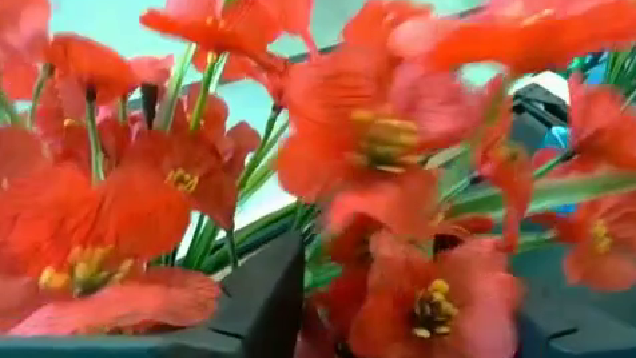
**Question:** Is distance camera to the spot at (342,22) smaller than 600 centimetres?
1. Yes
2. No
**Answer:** 1

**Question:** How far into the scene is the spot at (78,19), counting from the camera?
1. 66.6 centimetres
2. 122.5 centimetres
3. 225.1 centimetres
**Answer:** 3

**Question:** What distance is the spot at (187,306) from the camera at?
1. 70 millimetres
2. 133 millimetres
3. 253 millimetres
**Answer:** 1

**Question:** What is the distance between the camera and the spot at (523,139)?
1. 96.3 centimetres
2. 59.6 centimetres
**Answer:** 2

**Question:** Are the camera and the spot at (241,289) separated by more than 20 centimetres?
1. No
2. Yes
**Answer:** 1

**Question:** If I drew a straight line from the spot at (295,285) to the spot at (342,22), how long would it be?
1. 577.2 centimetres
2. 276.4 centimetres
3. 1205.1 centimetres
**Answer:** 2

